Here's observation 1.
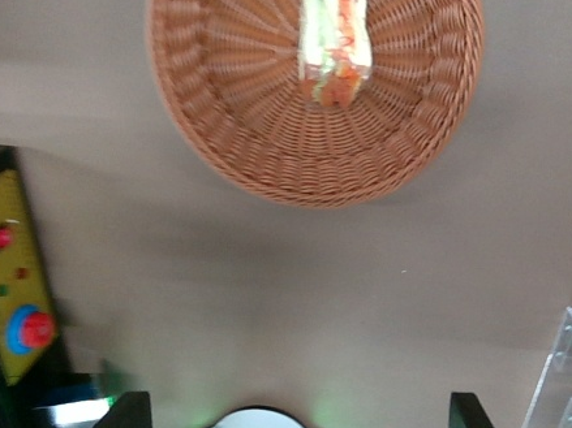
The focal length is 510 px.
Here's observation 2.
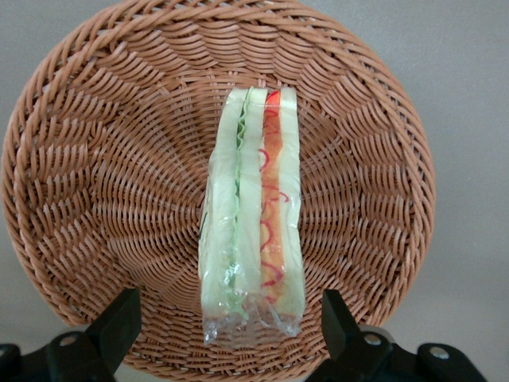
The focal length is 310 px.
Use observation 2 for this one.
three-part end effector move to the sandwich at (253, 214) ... 0.4 in right, 1.7 in up, 0.1 in forward
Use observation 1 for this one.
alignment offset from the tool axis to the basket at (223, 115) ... 4.1 in left, 4.6 in up
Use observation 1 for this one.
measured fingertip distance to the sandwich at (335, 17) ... 12.3 in
